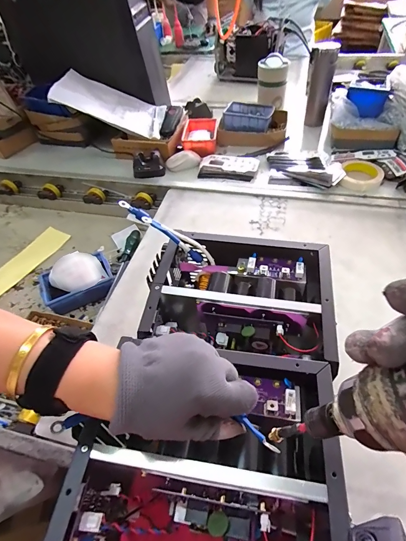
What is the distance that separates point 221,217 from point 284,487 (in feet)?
1.802

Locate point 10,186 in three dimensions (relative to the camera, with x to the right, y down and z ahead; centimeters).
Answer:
(-54.6, -23.9, 86.4)

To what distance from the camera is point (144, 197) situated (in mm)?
795

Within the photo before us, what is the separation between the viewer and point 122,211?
2.645 ft

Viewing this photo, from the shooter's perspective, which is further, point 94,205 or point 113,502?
point 94,205

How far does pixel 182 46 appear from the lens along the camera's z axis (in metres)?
1.586

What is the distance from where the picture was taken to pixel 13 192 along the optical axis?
871 mm

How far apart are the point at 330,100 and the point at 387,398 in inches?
39.78

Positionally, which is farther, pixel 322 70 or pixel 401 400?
pixel 322 70

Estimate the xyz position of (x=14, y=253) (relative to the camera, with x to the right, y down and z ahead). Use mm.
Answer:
(-493, -42, 789)

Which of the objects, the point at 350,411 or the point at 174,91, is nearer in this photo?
the point at 350,411

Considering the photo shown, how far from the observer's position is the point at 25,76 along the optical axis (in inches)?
42.51

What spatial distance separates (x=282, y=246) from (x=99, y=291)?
41.6 cm

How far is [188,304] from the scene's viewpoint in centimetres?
43.6

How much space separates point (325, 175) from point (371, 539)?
28.07 inches

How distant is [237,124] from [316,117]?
26.2cm

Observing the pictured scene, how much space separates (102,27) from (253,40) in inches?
22.76

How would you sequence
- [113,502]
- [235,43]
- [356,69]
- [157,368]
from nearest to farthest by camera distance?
1. [157,368]
2. [113,502]
3. [235,43]
4. [356,69]

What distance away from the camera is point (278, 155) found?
32.30 inches

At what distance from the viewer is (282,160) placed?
0.803 meters

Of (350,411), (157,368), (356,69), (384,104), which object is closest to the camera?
(350,411)

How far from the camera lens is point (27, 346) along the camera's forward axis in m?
0.213

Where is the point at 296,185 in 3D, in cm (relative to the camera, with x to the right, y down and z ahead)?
(23.8, -21.4, 73.2)
